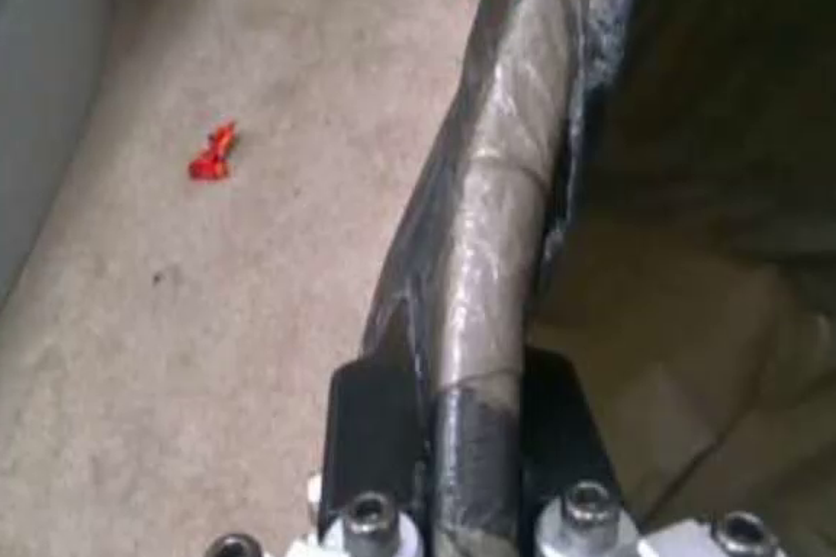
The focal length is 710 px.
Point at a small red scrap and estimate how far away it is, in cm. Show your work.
Position in the image: (208, 166)
Opposite edges: (206, 180), (216, 127)
Size in the image = sqrt((216 - 206)^2 + (180 - 127)^2) = 54 px
True size ≈ 6.0 cm
Depth = focal length * true size / size in the image = 710 * 6.0 / 54 = 78.9 cm
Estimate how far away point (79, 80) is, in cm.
88.3
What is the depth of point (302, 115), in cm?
86.9
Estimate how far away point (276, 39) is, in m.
0.974
